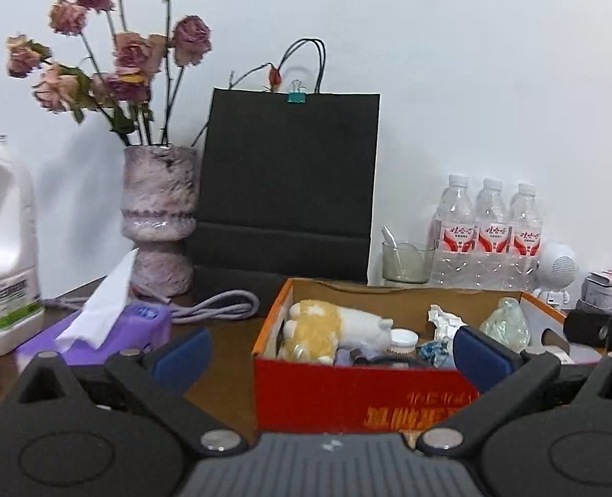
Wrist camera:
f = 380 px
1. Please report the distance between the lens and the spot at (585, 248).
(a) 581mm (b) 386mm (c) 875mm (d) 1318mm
(a) 581mm
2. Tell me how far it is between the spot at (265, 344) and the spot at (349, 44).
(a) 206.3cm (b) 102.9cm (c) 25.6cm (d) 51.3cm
(d) 51.3cm
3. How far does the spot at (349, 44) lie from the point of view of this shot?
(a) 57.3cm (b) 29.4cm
(a) 57.3cm
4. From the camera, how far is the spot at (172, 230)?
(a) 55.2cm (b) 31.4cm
(a) 55.2cm
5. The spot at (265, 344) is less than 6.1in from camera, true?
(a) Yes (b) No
(b) No
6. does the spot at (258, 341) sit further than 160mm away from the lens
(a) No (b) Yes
(b) Yes
